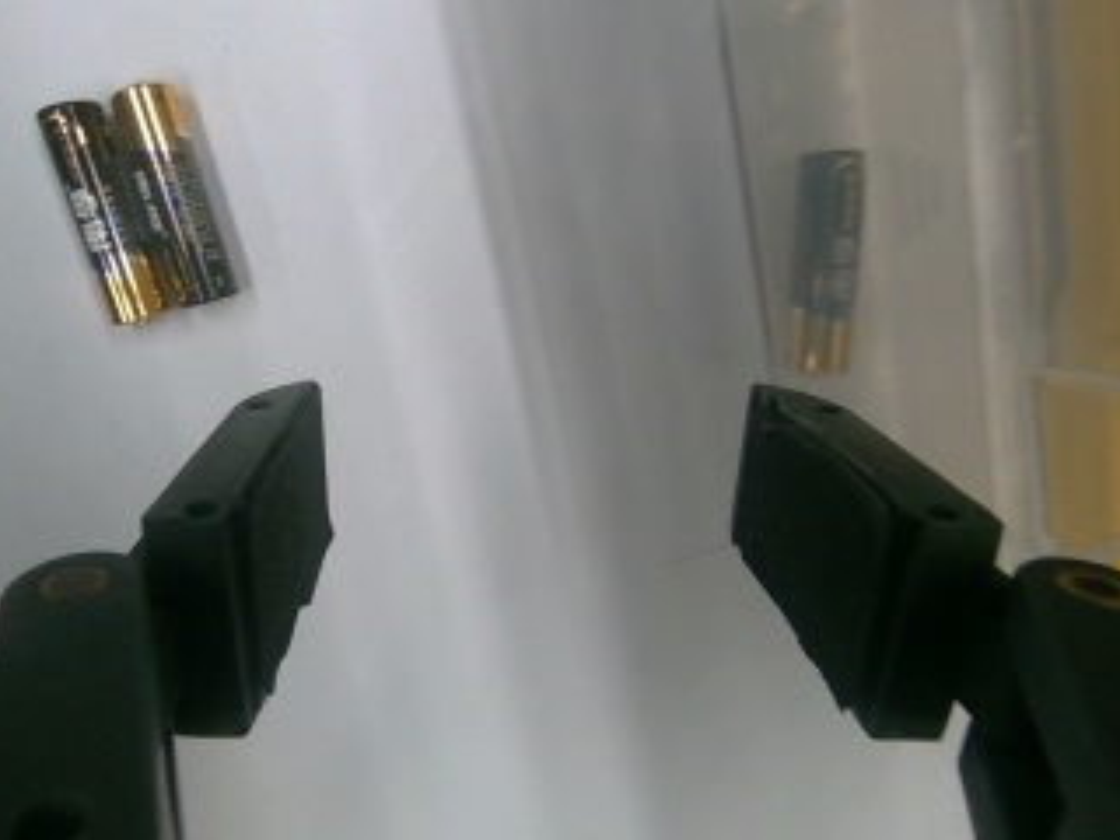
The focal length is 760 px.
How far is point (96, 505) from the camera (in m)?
0.195
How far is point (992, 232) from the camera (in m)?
0.206
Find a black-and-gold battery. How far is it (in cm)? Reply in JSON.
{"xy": [187, 246], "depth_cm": 17.2}
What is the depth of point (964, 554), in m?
0.071
